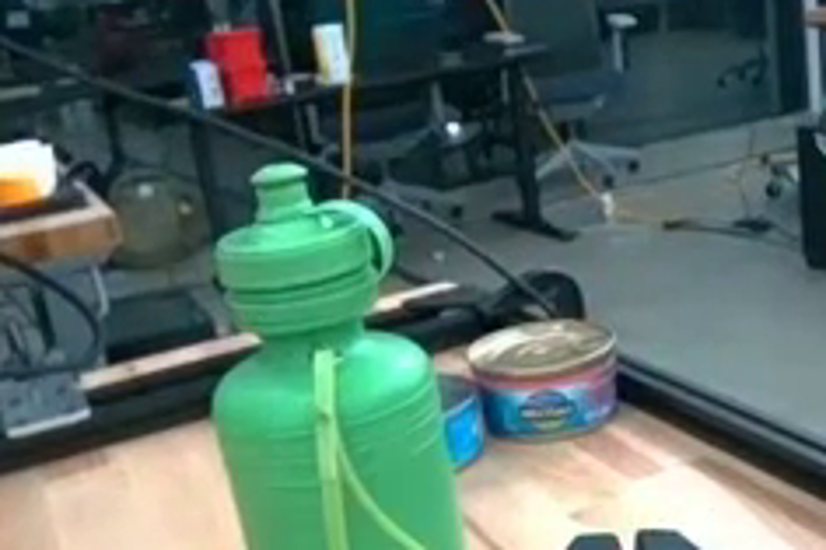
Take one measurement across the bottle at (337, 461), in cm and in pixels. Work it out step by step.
Actual size ~ 6.7 cm
Opposite edges: (233, 477), (447, 445)
Apparent size = sqrt((447 - 233)**2 + (477 - 445)**2) = 216 px
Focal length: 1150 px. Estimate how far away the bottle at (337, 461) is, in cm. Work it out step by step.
Distance from the camera = focal length * actual size / apparent size = 1150 * 6.7 / 216 = 35.7 cm
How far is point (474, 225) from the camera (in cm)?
533.7
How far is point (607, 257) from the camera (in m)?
4.581
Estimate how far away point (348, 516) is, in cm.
35.1
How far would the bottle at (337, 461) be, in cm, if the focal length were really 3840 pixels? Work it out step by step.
Distance from the camera = focal length * actual size / apparent size = 3840 * 6.7 / 216 = 119.1 cm
